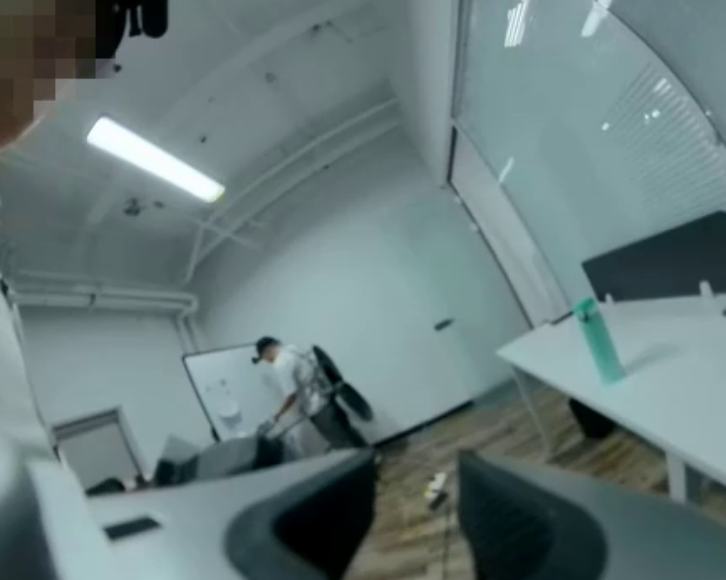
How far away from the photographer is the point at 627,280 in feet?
2.426

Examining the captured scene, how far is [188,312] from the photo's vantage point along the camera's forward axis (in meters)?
3.362

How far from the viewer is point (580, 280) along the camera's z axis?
1.130 m

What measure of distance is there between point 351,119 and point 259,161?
1195 millimetres

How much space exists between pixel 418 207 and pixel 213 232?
9.052ft

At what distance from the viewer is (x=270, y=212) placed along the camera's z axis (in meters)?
3.505

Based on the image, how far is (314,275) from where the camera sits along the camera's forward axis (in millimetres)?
3236

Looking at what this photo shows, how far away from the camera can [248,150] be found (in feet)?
9.081

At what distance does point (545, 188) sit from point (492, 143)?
0.517m

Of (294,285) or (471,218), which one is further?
(294,285)

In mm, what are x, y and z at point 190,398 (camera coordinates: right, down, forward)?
(-2321, 1321, 2897)

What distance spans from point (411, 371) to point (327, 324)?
3.821 ft

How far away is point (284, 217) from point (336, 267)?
43.39 inches

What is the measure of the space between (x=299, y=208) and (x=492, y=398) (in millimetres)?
3353

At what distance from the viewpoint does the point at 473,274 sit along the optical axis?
249.9cm

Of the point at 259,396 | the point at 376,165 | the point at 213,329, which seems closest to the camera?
the point at 259,396

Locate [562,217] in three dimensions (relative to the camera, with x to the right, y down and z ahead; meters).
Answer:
(1.030, -0.428, 1.088)

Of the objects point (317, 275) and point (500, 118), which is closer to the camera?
point (500, 118)

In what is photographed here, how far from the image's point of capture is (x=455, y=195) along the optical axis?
2.647 m

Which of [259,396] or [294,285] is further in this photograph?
[294,285]

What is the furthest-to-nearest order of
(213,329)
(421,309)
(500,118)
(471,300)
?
(213,329) → (421,309) → (471,300) → (500,118)

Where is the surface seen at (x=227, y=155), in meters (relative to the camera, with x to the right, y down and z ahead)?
(-1.553, -1.541, 2.673)

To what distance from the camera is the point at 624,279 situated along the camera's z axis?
29.72 inches
